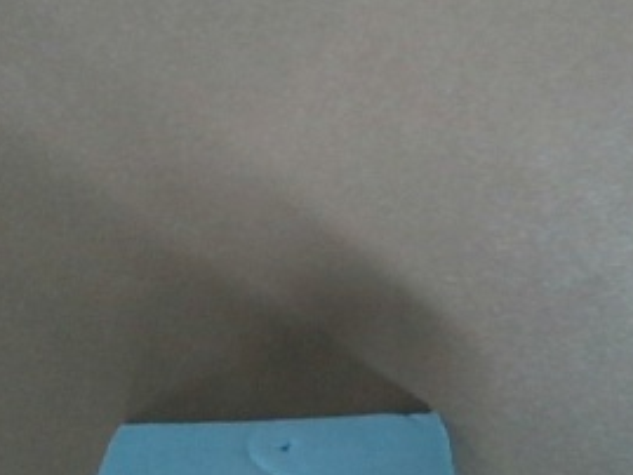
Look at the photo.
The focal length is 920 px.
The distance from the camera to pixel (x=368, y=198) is 6 in.
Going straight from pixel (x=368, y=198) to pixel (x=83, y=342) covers 2 in.
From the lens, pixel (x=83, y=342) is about 7 in away.
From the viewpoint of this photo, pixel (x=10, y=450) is 7 in away.
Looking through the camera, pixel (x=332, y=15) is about 6 in away.
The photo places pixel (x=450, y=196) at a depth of 6 in.
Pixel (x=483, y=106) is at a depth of 6 in.
